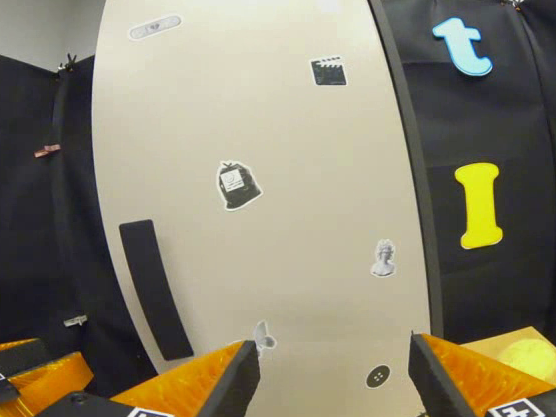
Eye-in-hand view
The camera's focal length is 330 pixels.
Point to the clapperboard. (329,71)
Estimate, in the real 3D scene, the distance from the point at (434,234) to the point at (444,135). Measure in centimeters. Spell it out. fifty-eight centimetres
